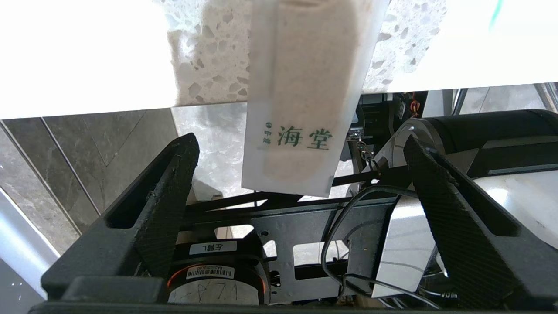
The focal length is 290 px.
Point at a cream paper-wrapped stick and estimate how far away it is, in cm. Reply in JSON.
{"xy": [314, 35], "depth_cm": 8.8}
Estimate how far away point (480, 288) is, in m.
0.08
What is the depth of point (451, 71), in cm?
9.7
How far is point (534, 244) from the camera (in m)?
0.07
